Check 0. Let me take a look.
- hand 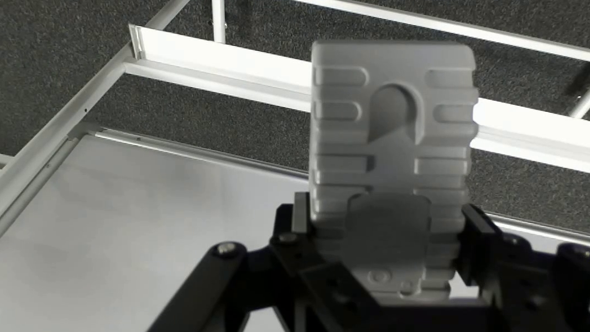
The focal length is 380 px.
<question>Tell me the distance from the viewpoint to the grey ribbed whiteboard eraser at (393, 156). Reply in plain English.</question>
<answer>About 13.4 cm from the camera.</answer>
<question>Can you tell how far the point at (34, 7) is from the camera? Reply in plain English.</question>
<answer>It's about 153.6 cm away.</answer>
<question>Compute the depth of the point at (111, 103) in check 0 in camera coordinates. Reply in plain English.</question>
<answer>The point at (111, 103) in check 0 sits about 183.0 cm away.</answer>
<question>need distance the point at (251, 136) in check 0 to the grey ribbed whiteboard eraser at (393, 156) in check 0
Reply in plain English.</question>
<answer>Roughly 169.8 cm in a straight line.</answer>
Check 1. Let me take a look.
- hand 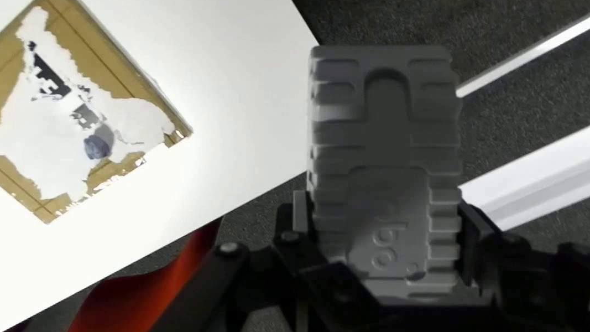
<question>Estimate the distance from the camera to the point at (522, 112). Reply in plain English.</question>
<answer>It's 119.5 cm away.</answer>
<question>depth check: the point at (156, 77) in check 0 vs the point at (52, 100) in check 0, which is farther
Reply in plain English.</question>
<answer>Looks like the point at (52, 100) in check 0.</answer>
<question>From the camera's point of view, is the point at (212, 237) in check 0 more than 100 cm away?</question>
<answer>no</answer>
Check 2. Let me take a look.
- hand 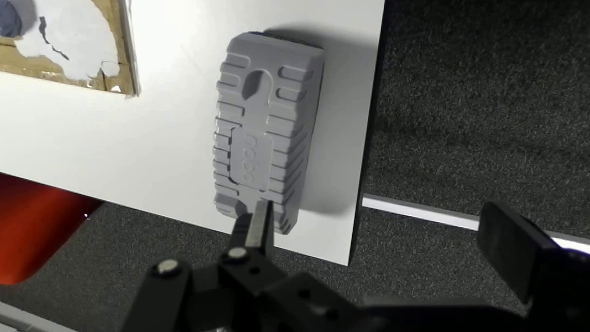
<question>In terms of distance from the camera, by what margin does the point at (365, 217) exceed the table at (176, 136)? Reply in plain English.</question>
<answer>My estimate is 85.0 cm.</answer>
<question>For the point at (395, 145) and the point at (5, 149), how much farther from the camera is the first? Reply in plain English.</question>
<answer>Estimated 62.6 cm.</answer>
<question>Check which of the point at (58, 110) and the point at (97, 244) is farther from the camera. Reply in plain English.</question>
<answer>The point at (97, 244) is farther.</answer>
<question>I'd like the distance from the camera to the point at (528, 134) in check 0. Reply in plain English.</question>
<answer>It's 70.4 cm away.</answer>
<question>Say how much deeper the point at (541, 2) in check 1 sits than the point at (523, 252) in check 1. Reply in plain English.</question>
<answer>By about 91.8 cm.</answer>
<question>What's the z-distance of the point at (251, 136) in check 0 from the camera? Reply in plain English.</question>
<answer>Looks like 181.0 cm.</answer>
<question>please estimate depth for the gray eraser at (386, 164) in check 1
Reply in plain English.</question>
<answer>Approximately 13.8 cm.</answer>
